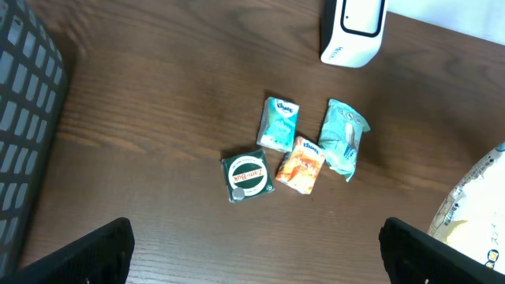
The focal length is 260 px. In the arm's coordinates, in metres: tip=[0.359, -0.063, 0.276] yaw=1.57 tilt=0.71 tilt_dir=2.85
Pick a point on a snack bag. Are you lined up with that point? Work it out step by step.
Snack bag: pixel (304, 161)
Going straight down, the gripper lands at: (204, 208)
Offset right in the image: about 0.138 m
Offset up in the image: about 0.069 m
Image right, in the arm's axes = (cos(yaw), sin(yaw)) = (cos(1.57), sin(1.57)) = (0.001, 1.000)
Image up, in the arm's axes = (-sin(yaw), cos(yaw)) = (-1.000, 0.001)
Move = offset right * image right + offset up * image up = 0.138 * (0.001, 1.000) + 0.069 * (-1.000, 0.001) = (-0.069, 0.138) m
Target = tip + move = (0.359, -0.063) + (-0.069, 0.138) = (0.290, 0.075) m
Length of the move = sqrt((-0.069)^2 + 0.138^2) = 0.154 m
Lined up (within 0.02 m)? 0.154 >= 0.02, so no
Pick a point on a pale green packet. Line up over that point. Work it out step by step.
Pale green packet: pixel (344, 125)
Going straight down, the gripper lands at: (204, 208)
Offset right in the image: about 0.207 m
Offset up in the image: about 0.129 m
Image right, in the arm's axes = (cos(yaw), sin(yaw)) = (cos(1.57), sin(1.57)) = (0.001, 1.000)
Image up, in the arm's axes = (-sin(yaw), cos(yaw)) = (-1.000, 0.001)
Move = offset right * image right + offset up * image up = 0.207 * (0.001, 1.000) + 0.129 * (-1.000, 0.001) = (-0.129, 0.207) m
Target = tip + move = (0.359, -0.063) + (-0.129, 0.207) = (0.230, 0.144) m
Length of the move = sqrt((-0.129)^2 + 0.207^2) = 0.244 m
Lined up already (within 0.02 m)? 0.244 >= 0.02, so no
